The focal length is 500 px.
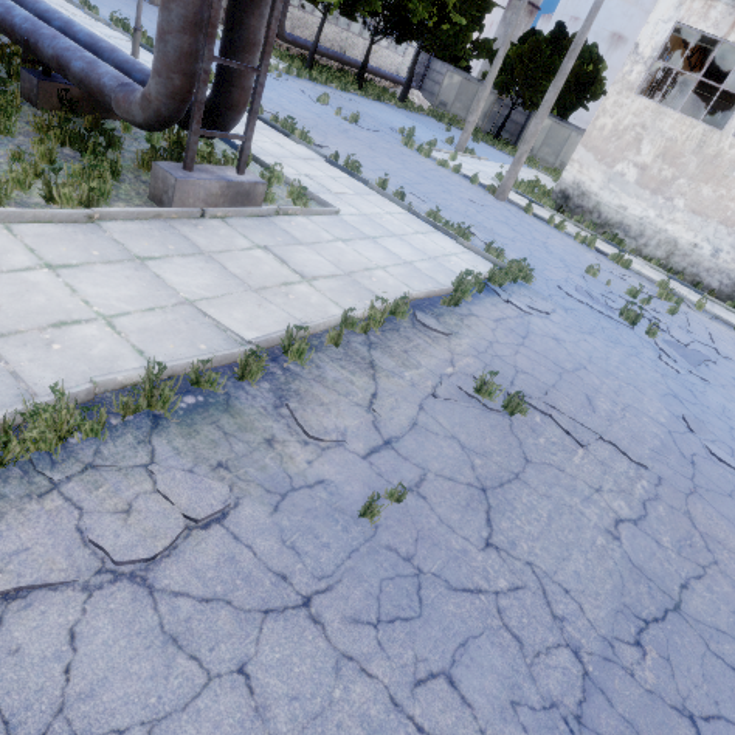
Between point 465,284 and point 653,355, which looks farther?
point 653,355

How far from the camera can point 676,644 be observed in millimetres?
4315

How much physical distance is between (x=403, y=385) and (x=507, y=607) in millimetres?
2854

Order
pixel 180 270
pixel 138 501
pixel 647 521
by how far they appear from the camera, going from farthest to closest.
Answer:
pixel 180 270
pixel 647 521
pixel 138 501

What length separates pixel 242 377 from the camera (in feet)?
16.8

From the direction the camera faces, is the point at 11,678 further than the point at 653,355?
No

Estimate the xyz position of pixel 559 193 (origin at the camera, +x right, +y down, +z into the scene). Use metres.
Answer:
(8.83, -8.01, 22.17)

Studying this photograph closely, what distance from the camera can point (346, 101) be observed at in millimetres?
26051

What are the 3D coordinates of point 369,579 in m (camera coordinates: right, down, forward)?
(0.03, 1.62, 3.82)

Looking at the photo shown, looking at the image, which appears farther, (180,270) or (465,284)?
(465,284)

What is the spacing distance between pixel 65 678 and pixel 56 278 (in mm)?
4115

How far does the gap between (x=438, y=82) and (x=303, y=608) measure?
5281cm

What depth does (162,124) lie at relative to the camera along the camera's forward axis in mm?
7644

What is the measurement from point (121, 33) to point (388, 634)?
21.0 metres

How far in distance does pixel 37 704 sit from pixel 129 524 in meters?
1.07

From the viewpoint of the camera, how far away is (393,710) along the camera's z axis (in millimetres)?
3120

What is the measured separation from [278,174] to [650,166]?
1699 cm

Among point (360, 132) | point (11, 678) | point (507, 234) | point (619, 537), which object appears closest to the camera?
point (11, 678)

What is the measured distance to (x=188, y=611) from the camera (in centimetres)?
321

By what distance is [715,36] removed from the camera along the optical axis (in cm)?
1765

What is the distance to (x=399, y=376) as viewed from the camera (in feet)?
20.7

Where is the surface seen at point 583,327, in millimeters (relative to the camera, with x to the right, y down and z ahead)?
(4745, -867, 10533)

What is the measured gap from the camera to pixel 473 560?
4303 millimetres
